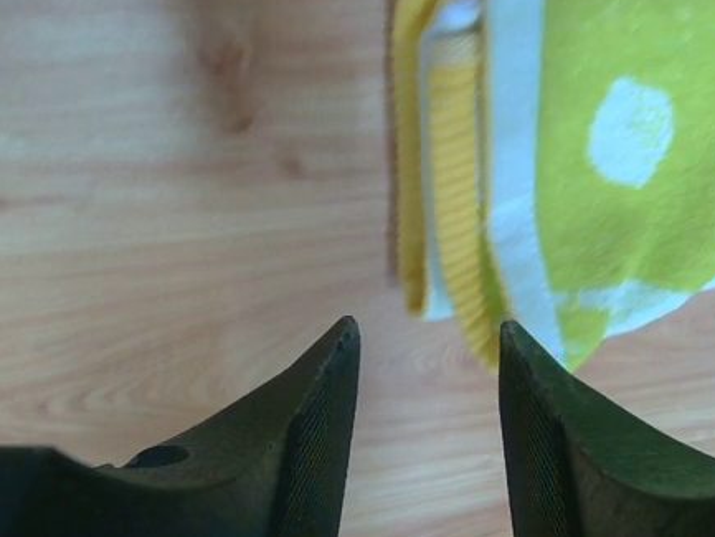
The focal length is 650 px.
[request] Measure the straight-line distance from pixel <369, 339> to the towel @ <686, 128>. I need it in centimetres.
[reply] 12.9 cm
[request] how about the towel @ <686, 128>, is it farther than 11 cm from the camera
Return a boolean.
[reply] true
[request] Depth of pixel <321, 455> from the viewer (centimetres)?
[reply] 9.8 cm
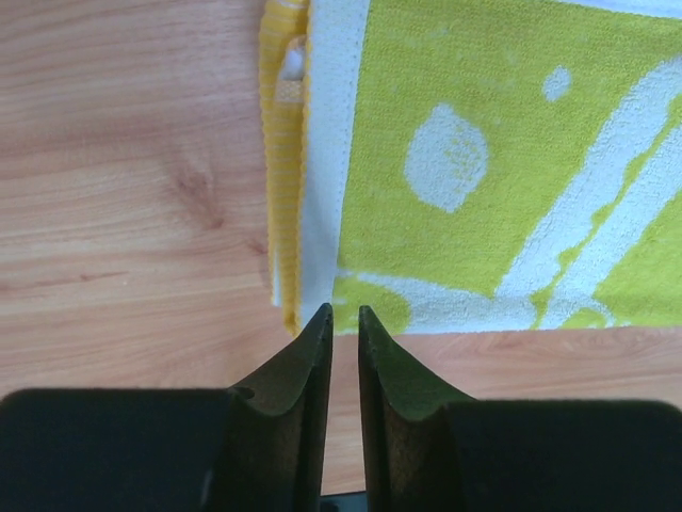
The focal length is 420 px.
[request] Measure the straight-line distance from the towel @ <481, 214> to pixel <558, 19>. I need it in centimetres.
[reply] 6.6 cm
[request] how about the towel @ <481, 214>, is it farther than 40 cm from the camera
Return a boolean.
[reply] false
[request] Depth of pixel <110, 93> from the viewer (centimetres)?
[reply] 13.1 cm
